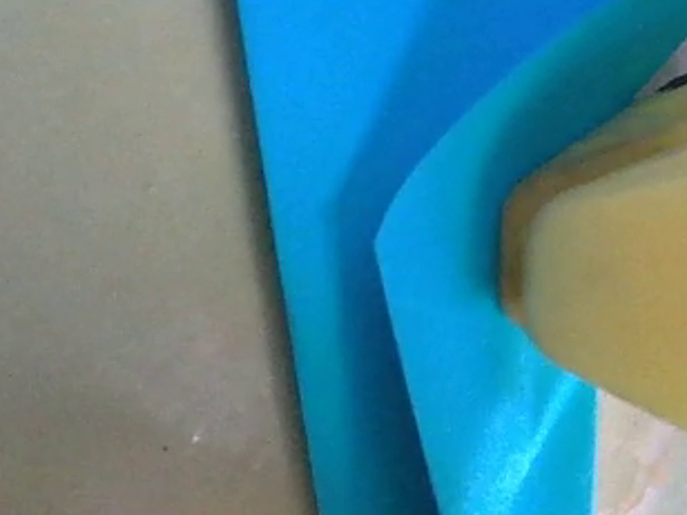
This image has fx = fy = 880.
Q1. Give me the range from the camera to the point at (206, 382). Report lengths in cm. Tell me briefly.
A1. From the viewpoint of this photo, the point at (206, 382) is 7.2 centimetres away.

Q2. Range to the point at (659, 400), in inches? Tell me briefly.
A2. The distance from the camera to the point at (659, 400) is 2.9 inches.

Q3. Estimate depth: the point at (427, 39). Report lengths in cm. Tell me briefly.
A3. The point at (427, 39) sits 8.0 centimetres from the camera.

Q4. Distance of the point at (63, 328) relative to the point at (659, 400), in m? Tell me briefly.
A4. The Euclidean distance from the point at (659, 400) to the point at (63, 328) measures 0.049 metres.

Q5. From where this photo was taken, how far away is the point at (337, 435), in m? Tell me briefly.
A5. The camera is separated from the point at (337, 435) by 0.079 metres.

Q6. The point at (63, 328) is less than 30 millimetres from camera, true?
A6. no

